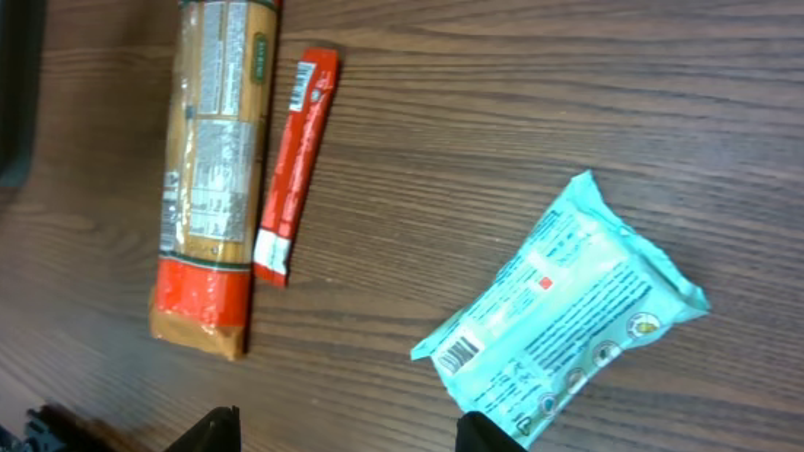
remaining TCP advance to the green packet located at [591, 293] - 110 mm.
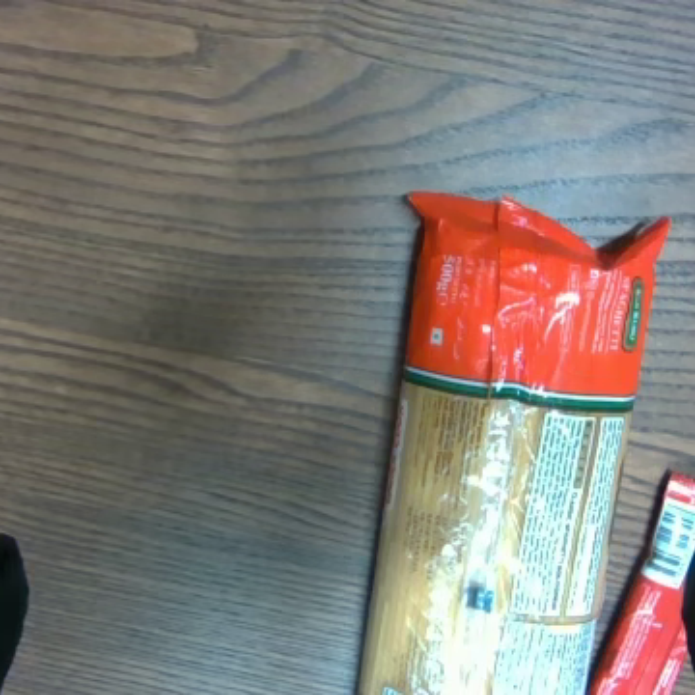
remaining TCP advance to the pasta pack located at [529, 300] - 122 mm.
